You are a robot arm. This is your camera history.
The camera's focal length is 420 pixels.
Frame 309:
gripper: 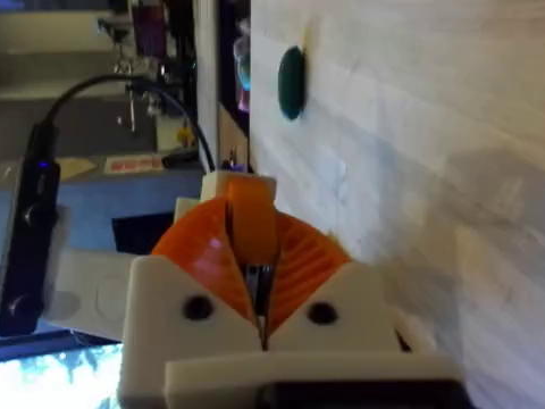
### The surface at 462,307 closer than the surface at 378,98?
yes

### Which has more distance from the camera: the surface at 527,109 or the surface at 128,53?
the surface at 128,53

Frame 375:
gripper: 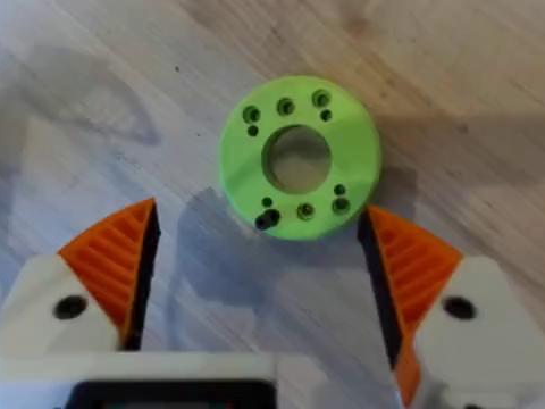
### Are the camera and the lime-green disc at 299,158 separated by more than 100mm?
yes

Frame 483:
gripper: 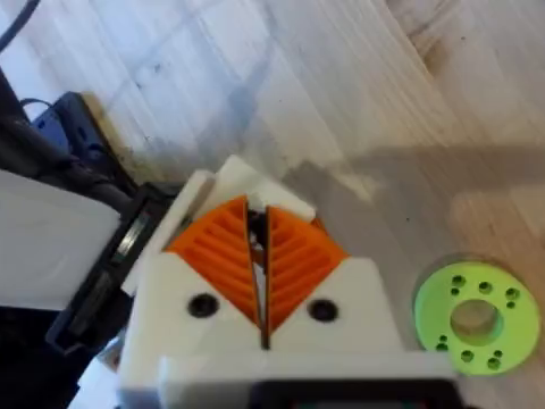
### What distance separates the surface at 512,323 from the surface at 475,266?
50mm

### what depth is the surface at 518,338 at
326mm

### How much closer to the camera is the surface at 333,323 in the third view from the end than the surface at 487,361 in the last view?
201mm

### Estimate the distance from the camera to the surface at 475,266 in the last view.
330mm

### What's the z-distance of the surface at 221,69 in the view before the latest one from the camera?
244mm

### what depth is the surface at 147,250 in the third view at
197mm

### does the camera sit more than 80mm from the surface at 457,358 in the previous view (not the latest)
yes

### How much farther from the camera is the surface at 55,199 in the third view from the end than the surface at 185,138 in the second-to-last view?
56mm

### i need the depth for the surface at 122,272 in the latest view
200mm

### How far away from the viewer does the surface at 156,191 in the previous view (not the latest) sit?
261mm

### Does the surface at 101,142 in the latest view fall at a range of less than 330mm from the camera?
no

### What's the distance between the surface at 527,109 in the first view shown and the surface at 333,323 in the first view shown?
166mm

